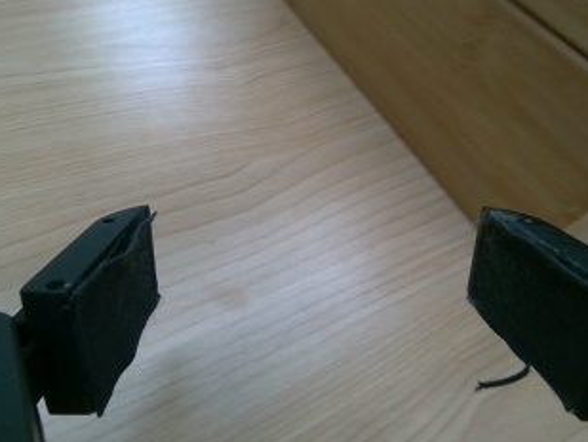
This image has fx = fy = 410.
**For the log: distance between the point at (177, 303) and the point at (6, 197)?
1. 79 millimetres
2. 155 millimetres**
1. 79 millimetres

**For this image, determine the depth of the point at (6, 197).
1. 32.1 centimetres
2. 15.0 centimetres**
2. 15.0 centimetres

